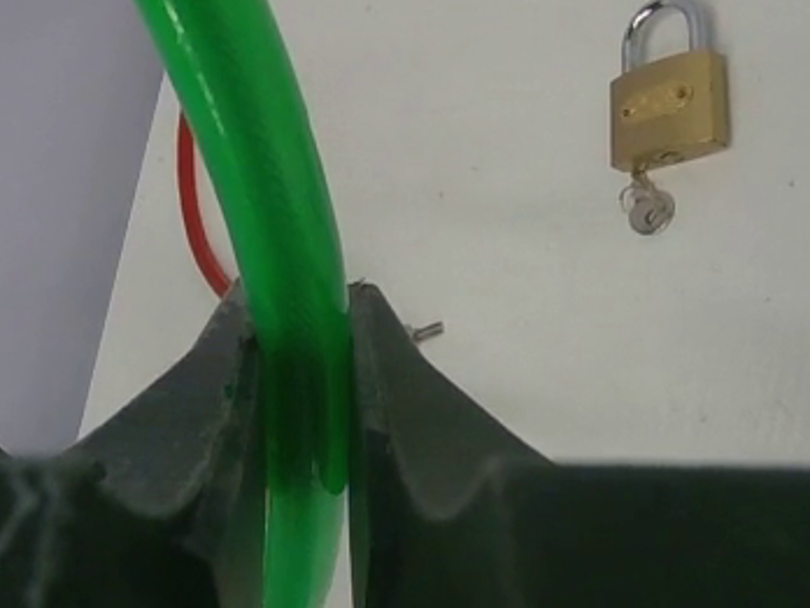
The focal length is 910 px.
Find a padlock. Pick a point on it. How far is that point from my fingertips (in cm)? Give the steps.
Where the fingertips would meet: pixel (311, 298), depth ≈ 14.9 cm
Padlock: pixel (671, 103), depth ≈ 35.6 cm
Forward = object depth − fingertip depth = 35.6 − 14.9 = 20.7 cm
Right of the fingertips ≈ 14.0 cm
Down from the fingertips ≈ -5.2 cm
Straight-line distance = √(forward² + right² + down²) = √(20.7² + 14.0² + (-5.2)²) = 25.5 cm
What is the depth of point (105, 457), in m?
0.08
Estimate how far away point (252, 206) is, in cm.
9.9
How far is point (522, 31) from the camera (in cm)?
46.4
